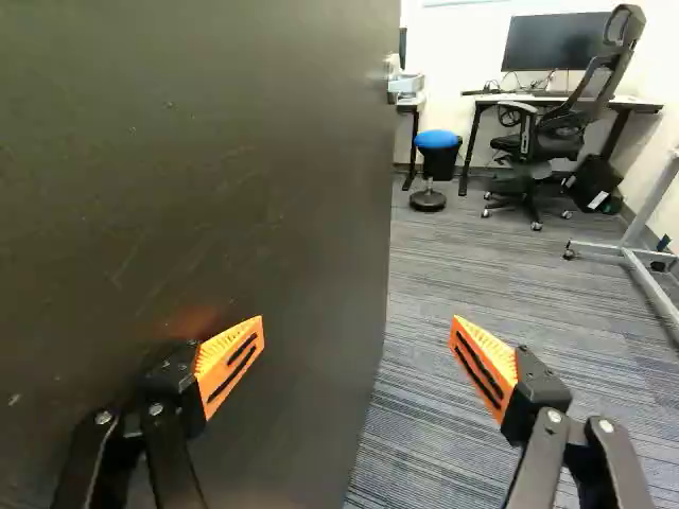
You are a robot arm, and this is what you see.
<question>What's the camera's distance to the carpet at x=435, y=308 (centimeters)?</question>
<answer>133.8 cm</answer>
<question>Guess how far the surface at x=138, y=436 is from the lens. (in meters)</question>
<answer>0.099 m</answer>
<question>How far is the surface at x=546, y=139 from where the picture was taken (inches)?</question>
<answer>64.4 in</answer>
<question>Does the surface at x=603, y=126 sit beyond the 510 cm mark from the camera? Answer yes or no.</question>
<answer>no</answer>
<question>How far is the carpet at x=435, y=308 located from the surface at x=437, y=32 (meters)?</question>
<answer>2.522 m</answer>
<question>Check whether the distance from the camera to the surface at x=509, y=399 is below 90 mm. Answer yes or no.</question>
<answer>no</answer>
